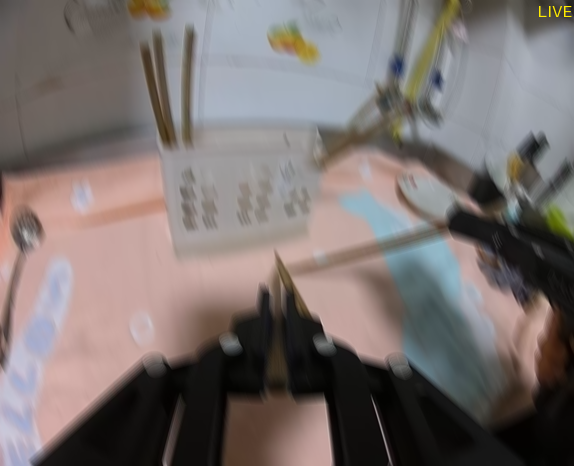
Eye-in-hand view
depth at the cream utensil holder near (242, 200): 26.1 centimeters.
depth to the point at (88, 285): 21.5 centimeters.
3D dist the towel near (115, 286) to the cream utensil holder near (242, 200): 18.0 centimeters.
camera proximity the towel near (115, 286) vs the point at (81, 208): The towel near (115, 286).
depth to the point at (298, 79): 37.3 centimeters.
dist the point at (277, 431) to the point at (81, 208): 39.2 centimeters.
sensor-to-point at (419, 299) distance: 29.1 centimeters.
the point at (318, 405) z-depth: 17.4 centimeters.
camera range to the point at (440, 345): 23.4 centimeters.
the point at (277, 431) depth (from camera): 15.1 centimeters.
